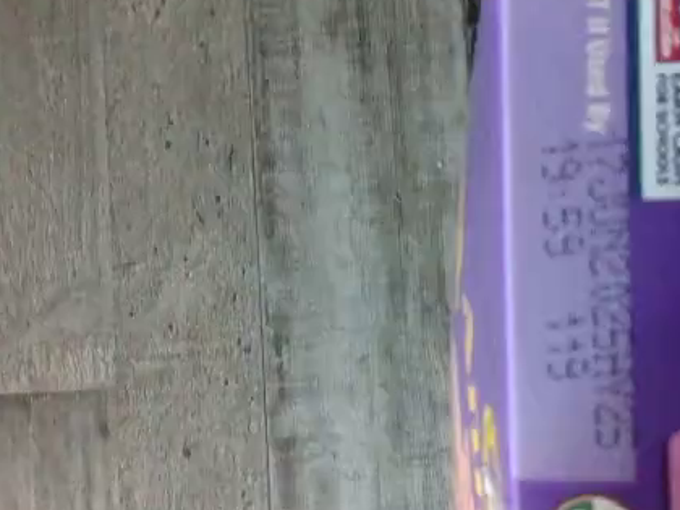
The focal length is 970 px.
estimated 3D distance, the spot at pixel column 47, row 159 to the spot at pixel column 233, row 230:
0.077m
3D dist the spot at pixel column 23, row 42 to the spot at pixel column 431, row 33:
0.159m
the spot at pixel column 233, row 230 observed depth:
0.384m
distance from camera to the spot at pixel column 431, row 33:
0.387m
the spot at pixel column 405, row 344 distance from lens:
0.376m
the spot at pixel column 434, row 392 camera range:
0.373m
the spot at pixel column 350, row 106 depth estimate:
0.386m
